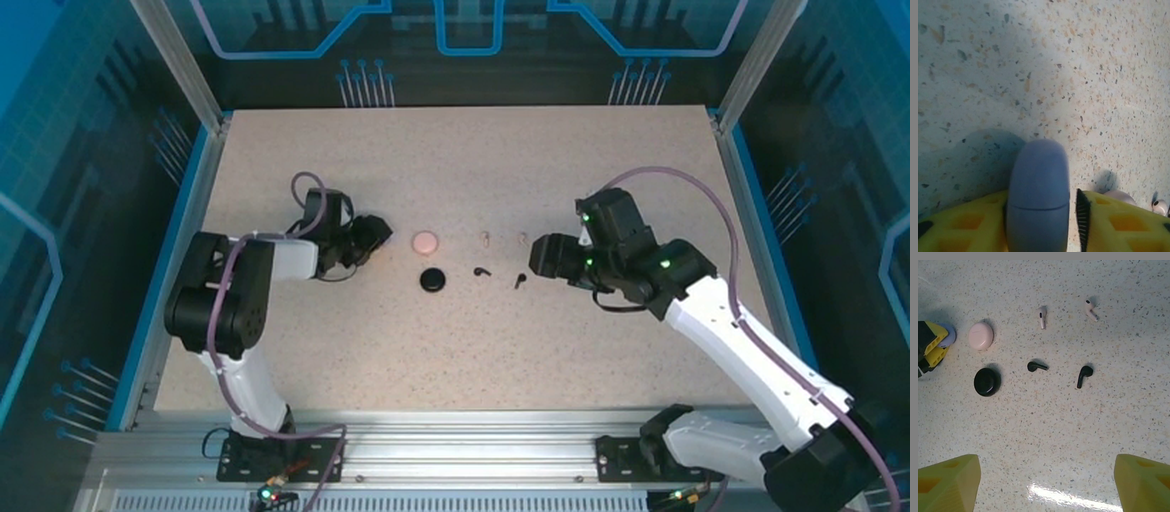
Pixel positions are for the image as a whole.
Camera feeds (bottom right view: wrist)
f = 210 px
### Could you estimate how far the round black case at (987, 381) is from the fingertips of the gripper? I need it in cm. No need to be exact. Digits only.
26

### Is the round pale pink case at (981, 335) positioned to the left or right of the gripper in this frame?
left

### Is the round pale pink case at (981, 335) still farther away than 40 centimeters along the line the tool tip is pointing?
no

